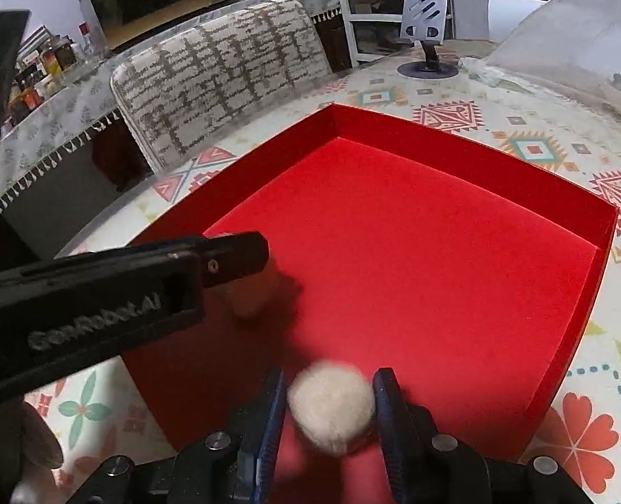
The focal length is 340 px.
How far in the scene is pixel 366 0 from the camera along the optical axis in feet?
3.802

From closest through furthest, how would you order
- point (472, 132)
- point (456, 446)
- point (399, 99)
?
point (456, 446), point (472, 132), point (399, 99)

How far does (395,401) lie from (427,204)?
150 mm

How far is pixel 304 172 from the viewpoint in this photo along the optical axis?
0.866 ft

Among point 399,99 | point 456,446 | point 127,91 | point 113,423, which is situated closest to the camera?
point 456,446

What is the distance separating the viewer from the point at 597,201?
143 millimetres

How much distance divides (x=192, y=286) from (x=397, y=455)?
2.59 inches

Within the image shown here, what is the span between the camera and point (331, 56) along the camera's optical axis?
4.530 ft

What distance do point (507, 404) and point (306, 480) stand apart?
0.300ft

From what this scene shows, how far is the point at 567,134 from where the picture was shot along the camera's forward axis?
0.813 ft

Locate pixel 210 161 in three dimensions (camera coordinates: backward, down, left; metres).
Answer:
(-0.327, -0.093, 0.101)

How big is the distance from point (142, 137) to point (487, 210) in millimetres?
502

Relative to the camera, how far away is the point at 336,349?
0.515ft

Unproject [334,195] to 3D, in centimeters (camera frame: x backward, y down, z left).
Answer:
(-23.6, -3.9, -1.6)

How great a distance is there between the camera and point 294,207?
0.774 ft

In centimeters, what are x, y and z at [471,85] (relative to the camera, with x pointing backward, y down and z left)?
(-34.5, -20.6, -18.8)

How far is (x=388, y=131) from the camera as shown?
0.244 metres

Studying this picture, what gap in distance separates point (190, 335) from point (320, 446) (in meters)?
0.107

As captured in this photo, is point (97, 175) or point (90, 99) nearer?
point (90, 99)

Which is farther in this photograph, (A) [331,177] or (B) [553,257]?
(A) [331,177]

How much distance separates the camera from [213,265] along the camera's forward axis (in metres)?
0.124

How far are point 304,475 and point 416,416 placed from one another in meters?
0.067

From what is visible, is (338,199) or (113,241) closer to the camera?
(338,199)
